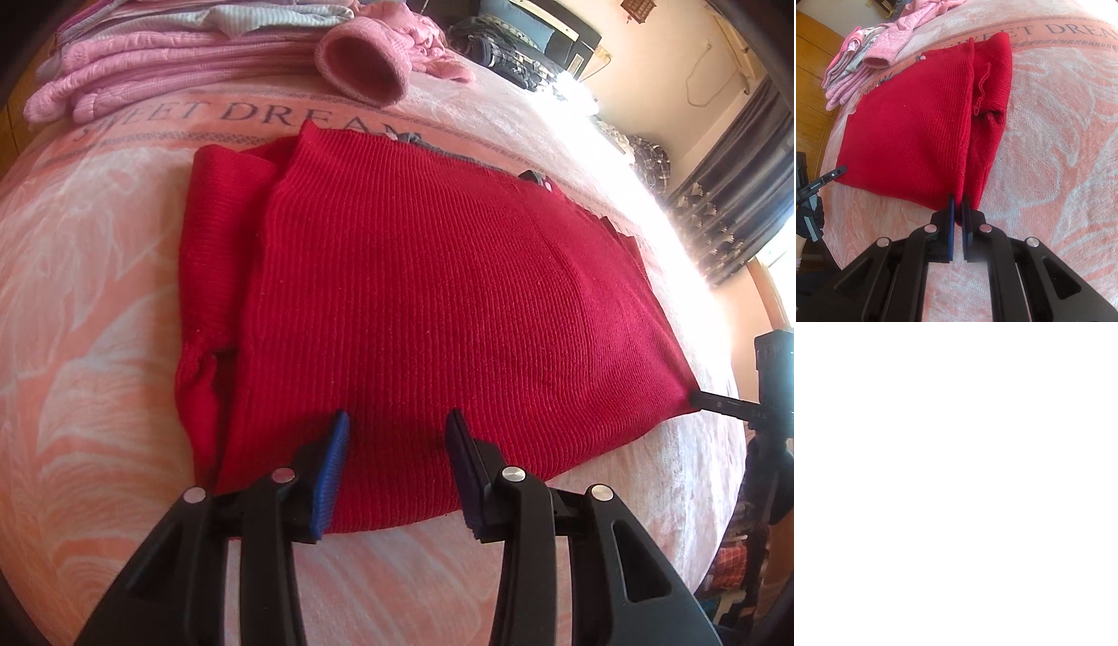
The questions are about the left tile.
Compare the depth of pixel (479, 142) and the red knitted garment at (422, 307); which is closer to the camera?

The red knitted garment at (422, 307).

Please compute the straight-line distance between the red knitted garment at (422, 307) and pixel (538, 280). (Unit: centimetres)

8.8 centimetres.

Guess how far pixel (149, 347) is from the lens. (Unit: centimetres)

11.0 centimetres.

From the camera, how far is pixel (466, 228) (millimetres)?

186 millimetres.

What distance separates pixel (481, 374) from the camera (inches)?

5.6 inches.

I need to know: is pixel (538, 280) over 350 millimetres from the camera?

No.

